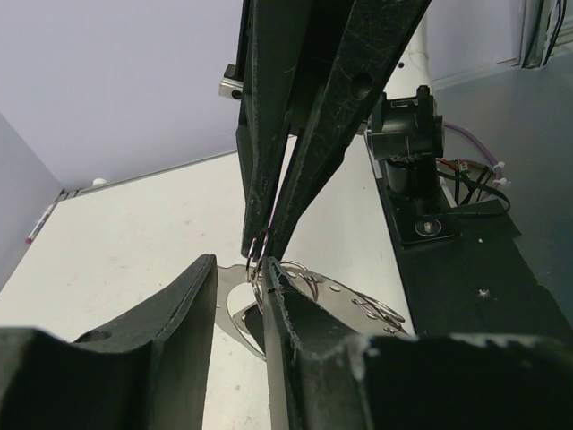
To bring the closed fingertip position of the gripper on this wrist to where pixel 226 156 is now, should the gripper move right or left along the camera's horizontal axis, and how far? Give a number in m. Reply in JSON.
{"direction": "left", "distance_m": 0.106}

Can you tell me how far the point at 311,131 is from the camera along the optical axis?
152mm

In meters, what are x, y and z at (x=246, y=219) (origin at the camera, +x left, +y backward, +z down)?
(0.017, -0.162, 0.002)

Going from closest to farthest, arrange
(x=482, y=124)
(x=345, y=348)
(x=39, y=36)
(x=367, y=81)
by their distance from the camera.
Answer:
1. (x=345, y=348)
2. (x=367, y=81)
3. (x=482, y=124)
4. (x=39, y=36)

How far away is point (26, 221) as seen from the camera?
0.822 meters

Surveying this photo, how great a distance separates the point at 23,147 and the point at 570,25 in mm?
1146

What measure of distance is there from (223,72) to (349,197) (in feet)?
1.193

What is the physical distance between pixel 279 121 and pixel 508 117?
0.589 metres

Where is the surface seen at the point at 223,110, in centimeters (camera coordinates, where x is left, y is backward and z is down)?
(13.2, -79.7, -21.6)

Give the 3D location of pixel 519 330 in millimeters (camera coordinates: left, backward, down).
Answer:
(-220, -383, 109)

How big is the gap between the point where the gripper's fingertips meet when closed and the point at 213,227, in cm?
49.7

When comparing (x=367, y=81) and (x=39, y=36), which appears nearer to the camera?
(x=367, y=81)

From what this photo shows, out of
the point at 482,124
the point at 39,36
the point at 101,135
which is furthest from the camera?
the point at 101,135

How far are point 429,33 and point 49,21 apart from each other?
2.266 ft

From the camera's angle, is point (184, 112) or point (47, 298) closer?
point (47, 298)

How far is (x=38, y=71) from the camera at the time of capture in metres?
0.743

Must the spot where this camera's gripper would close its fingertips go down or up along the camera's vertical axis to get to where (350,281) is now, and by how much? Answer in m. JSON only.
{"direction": "down", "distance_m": 0.063}

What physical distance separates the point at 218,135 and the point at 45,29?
0.383 m

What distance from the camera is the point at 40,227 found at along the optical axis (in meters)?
0.831

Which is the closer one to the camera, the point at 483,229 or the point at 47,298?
the point at 483,229

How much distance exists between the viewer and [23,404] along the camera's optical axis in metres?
0.029

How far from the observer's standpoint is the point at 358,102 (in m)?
0.149

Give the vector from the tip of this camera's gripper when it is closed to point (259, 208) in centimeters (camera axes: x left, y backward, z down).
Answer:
(-0.8, -1.0, -2.1)

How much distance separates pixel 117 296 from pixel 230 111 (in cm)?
43.1

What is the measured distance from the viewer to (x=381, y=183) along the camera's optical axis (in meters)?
0.581

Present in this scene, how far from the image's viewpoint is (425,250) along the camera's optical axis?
479 millimetres

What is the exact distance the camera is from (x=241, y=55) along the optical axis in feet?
0.623
